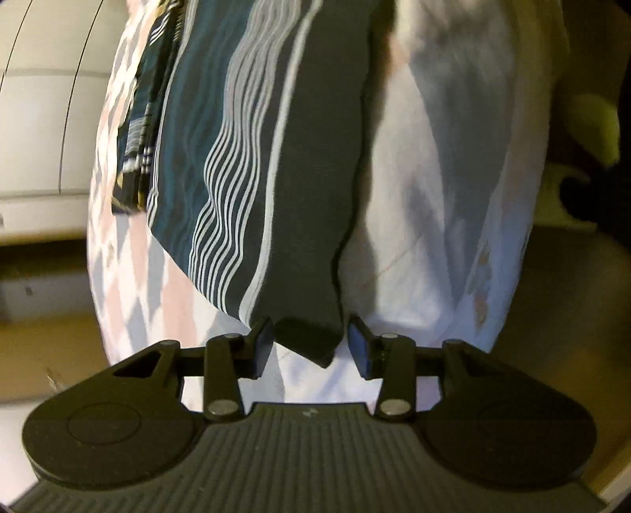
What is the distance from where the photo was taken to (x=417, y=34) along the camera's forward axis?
0.313ft

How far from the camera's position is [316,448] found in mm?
49

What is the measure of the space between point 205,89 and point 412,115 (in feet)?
0.671

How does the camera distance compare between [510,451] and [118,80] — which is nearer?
[510,451]

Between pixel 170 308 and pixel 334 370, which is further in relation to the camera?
pixel 170 308

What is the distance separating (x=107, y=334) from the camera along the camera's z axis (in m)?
0.751

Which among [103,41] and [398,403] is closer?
[398,403]

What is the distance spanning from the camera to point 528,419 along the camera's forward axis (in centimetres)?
4.5

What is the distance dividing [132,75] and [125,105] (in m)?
0.088

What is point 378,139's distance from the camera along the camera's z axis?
118 mm

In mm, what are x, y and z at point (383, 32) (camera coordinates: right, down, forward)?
(34, -101, 105)

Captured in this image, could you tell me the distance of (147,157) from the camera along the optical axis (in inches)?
14.69

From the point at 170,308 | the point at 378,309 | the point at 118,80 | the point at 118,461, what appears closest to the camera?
the point at 118,461

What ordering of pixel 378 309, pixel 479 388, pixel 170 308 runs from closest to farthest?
1. pixel 479 388
2. pixel 378 309
3. pixel 170 308

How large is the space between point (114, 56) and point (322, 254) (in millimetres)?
2385

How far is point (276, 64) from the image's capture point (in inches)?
5.60

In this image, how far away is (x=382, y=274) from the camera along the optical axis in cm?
12.7

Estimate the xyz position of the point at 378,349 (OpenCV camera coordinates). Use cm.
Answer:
(2.3, 3.3, 9.4)

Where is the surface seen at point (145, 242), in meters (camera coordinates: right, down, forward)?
(-0.266, -0.015, 0.424)

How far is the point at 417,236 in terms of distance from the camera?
11.7 centimetres

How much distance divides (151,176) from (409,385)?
1.371ft

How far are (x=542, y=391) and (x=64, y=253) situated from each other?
4216 mm

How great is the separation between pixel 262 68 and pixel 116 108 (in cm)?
89.0
